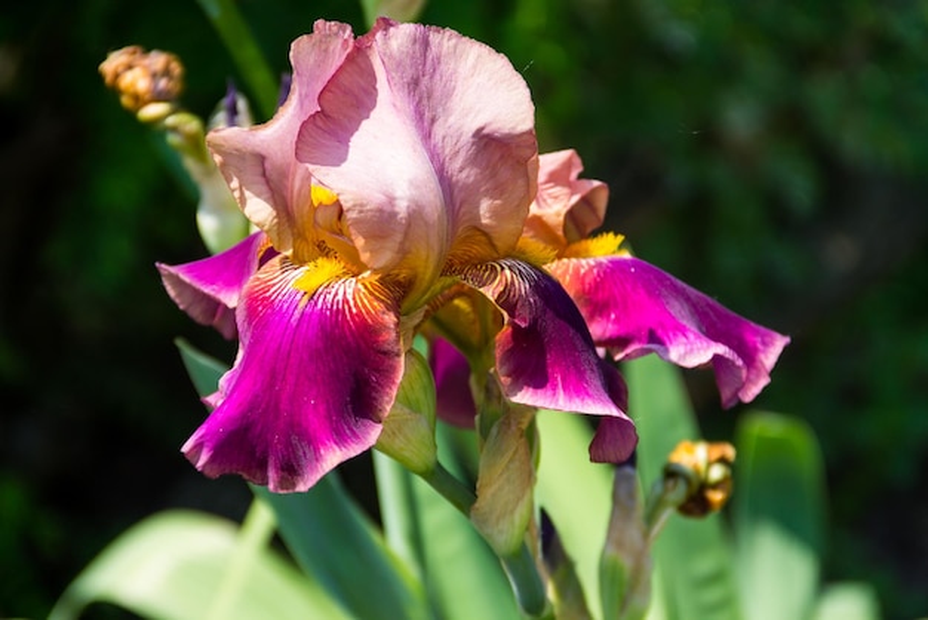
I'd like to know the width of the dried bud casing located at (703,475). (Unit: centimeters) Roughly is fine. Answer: Approx. 2 centimeters.
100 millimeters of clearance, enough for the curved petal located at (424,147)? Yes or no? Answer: Yes.
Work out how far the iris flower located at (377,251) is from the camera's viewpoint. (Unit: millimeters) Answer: Approx. 448 millimeters.
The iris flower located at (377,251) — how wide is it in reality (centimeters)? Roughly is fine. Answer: Approx. 11 centimeters.
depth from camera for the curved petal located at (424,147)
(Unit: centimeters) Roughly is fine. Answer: Approx. 44 centimeters.
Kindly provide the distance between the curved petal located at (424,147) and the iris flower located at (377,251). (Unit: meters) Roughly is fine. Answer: Approx. 0.03 meters.
